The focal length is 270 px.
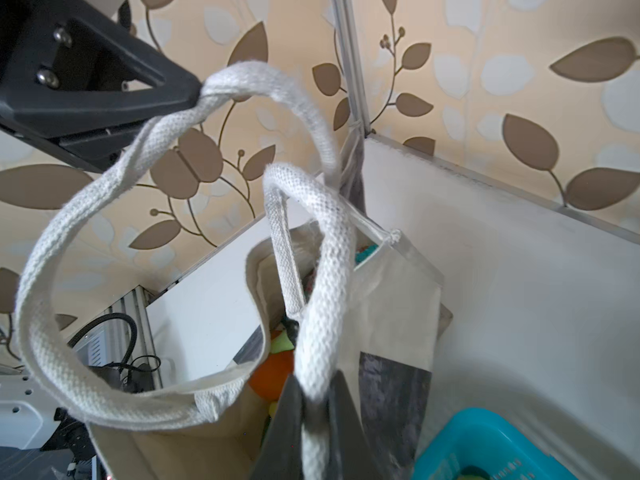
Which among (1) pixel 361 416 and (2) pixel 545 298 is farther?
(2) pixel 545 298

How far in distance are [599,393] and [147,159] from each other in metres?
0.494

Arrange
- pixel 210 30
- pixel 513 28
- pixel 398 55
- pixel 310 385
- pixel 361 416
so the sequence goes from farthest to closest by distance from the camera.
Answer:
pixel 398 55 → pixel 210 30 → pixel 513 28 → pixel 361 416 → pixel 310 385

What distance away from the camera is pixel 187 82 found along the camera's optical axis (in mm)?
120

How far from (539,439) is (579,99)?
16.72 inches

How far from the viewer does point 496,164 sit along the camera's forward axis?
550 mm

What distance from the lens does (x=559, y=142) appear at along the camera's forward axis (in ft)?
1.440

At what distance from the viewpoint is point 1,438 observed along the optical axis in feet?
0.933

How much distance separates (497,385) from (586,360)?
0.109 metres

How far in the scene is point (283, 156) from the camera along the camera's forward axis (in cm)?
71.6

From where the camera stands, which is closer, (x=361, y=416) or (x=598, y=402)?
(x=361, y=416)

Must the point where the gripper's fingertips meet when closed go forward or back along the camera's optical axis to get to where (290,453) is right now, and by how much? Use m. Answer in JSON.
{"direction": "back", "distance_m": 0.034}

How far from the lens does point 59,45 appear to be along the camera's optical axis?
11.4cm

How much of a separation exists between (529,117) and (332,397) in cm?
55.9

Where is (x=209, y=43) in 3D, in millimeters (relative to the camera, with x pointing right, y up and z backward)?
(-211, 352, -499)

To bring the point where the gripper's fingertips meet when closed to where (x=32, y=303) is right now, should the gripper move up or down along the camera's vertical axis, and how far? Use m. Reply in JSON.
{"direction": "up", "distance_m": 0.023}

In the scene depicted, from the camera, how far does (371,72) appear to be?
26.36 inches

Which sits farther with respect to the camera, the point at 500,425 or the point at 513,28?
the point at 513,28

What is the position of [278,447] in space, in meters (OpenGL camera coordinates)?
(-0.010, -0.045, -0.063)

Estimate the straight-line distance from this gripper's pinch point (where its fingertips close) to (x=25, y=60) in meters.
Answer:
0.172

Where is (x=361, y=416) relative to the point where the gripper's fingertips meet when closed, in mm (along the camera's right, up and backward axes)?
(37, -90, -134)

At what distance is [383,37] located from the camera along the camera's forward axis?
58.3 cm

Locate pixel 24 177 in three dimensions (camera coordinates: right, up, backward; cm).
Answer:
(-50.1, 9.9, -44.6)

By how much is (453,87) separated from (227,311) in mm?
606

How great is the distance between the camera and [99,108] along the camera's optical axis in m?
0.112

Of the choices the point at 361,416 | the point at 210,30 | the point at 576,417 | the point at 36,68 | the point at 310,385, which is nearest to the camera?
the point at 310,385

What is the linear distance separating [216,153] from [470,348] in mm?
598
